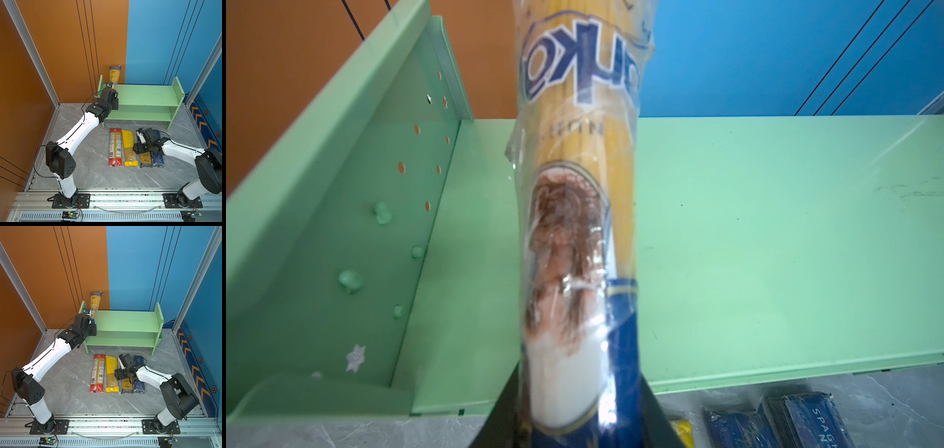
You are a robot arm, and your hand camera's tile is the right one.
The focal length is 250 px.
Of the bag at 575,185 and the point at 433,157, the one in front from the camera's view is the bag at 575,185.
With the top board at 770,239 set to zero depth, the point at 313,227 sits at -8.7 centimeters.
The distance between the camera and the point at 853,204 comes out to 18.4 centimeters.
